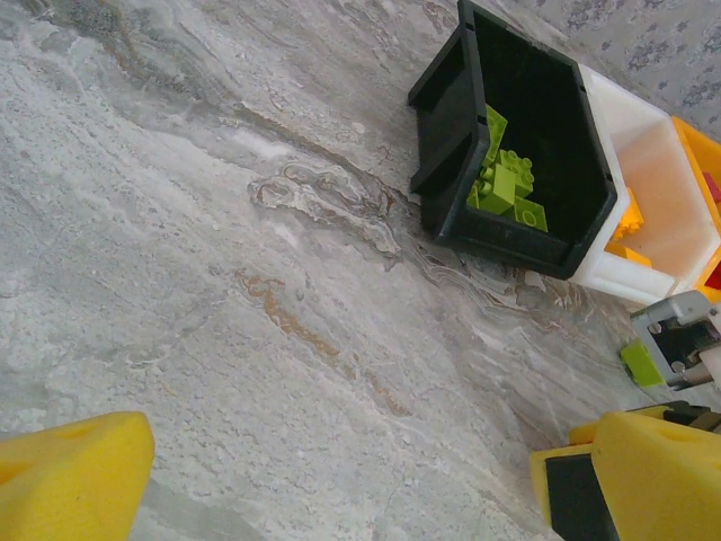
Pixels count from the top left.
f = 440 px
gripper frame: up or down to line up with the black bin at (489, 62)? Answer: up
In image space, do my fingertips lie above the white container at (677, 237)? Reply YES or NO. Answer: NO
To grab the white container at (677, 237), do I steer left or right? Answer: right
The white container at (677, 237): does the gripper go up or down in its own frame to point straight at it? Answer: down
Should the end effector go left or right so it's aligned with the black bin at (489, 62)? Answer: right
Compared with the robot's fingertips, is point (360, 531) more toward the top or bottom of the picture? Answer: bottom
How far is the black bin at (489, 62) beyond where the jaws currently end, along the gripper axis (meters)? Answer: 0.322 meters
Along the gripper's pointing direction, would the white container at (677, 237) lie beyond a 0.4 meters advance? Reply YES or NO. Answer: NO
